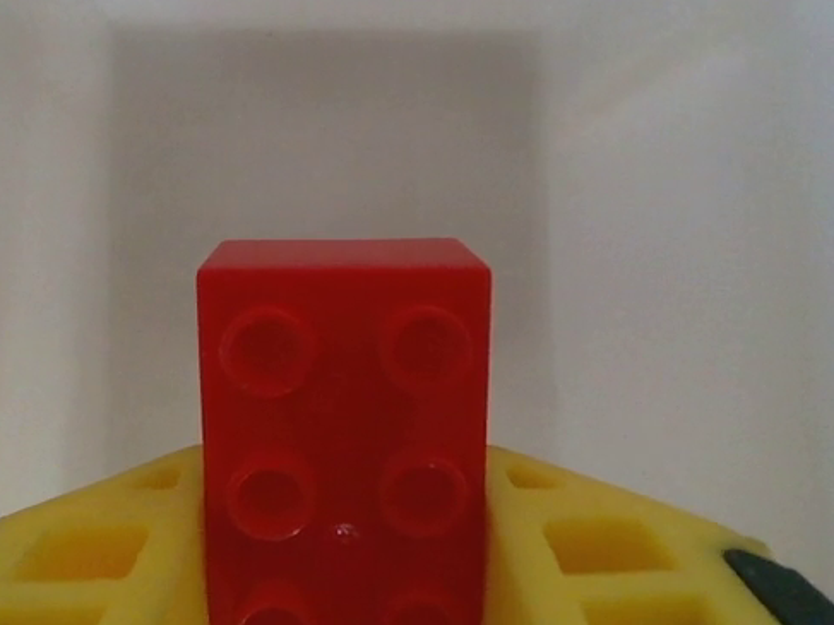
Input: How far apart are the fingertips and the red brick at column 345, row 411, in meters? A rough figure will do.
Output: About 0.02 meters from the red brick at column 345, row 411.
